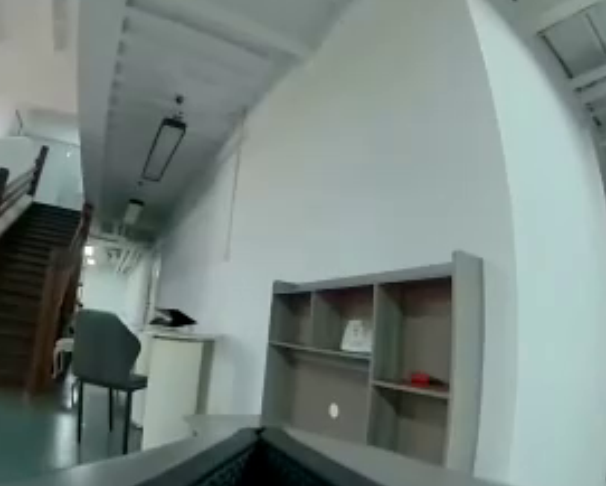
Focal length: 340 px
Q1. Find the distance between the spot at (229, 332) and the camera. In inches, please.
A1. 82.0 inches or so.

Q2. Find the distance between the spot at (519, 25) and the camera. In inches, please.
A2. 54.8 inches or so.

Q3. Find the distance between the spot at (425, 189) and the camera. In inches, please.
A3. 40.6 inches or so.

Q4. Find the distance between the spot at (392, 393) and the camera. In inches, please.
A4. 35.8 inches or so.

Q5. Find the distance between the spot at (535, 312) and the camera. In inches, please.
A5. 30.6 inches or so.

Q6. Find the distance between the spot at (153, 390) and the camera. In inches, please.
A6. 61.9 inches or so.

